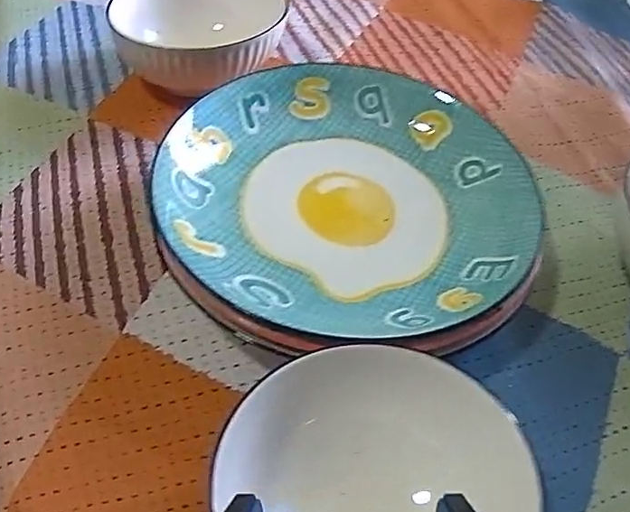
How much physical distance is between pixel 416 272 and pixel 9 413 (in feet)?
0.690

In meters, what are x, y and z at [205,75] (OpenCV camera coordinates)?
(-0.067, -0.113, 0.406)

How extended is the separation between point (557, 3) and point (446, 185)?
1.166 ft

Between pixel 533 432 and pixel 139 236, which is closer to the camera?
pixel 533 432

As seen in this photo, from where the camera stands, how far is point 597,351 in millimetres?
345

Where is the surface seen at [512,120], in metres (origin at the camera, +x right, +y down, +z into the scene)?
(0.140, -0.101, 0.469)

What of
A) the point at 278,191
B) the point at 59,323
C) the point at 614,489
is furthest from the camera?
the point at 278,191

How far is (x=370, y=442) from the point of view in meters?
0.265

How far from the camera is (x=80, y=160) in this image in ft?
1.323

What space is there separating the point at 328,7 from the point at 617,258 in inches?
12.38

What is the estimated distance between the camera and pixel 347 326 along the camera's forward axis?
30.1cm

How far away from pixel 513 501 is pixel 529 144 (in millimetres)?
287

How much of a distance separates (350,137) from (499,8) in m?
0.287

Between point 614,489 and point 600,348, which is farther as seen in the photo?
point 600,348

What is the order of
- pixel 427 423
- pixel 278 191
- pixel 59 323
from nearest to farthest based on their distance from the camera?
pixel 427 423 → pixel 59 323 → pixel 278 191

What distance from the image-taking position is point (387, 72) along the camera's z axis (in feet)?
1.323

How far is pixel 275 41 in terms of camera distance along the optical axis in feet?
1.382

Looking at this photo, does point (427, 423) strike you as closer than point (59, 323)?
Yes

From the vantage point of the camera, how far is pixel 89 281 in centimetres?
34.5

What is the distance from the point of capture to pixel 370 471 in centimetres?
26.2

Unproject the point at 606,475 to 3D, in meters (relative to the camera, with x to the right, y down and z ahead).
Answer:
(0.143, 0.104, 0.297)

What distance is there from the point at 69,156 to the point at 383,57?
0.802 ft

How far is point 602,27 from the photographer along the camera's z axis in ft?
1.941
